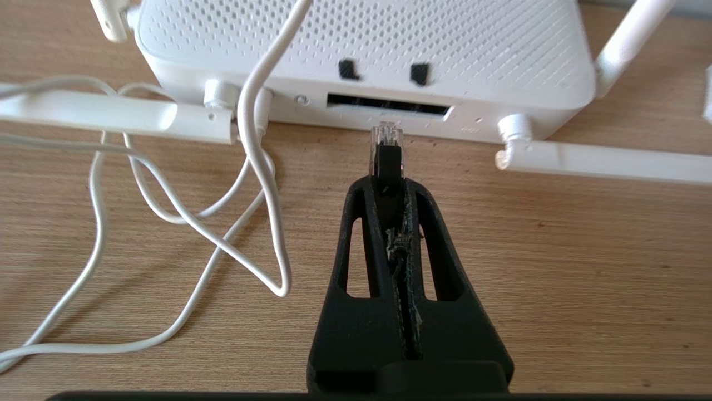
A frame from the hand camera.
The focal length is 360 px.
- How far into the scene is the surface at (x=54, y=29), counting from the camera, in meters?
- 0.191 m
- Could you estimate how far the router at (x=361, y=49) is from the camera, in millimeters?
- 163 mm
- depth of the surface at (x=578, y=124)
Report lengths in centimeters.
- 20.9 cm
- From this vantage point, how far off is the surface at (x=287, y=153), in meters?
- 0.182 m
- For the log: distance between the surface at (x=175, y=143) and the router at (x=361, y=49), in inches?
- 3.9 in
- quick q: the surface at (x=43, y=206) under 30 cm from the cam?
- Yes
